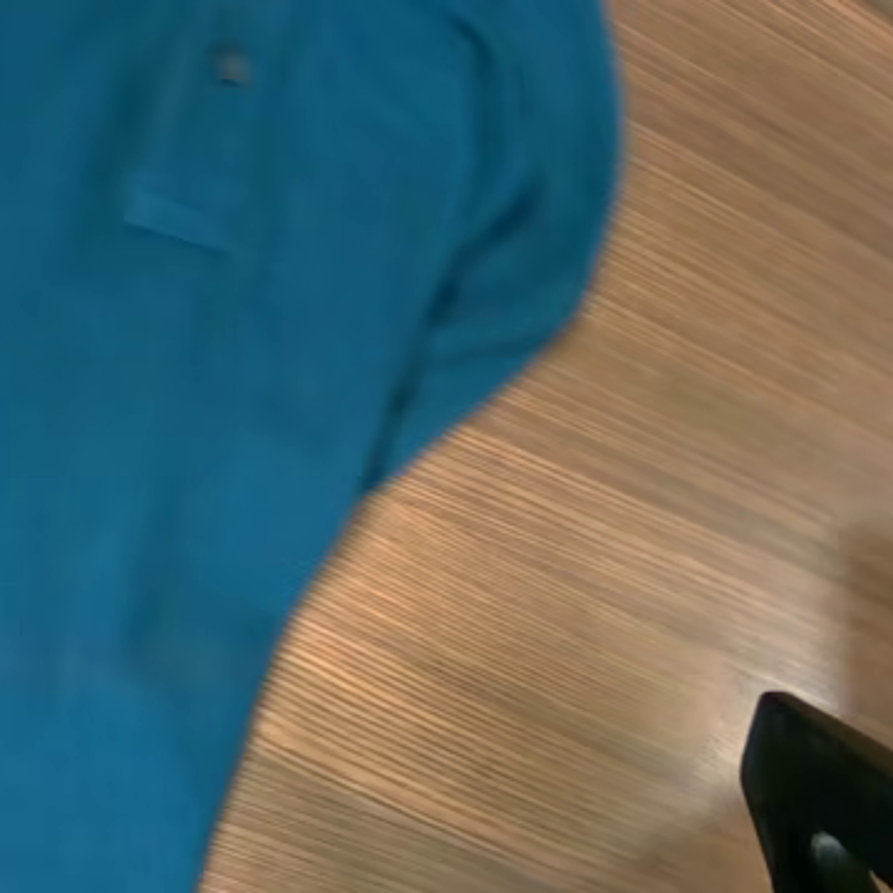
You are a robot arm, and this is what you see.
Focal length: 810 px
the blue shirt near 55,274 side relative to gripper (left/right)	Left.
forward distance from fingertips along the tool axis to the blue shirt near 55,274	16 cm.
Tool tip up/down in camera frame to the blue shirt near 55,274	Up.
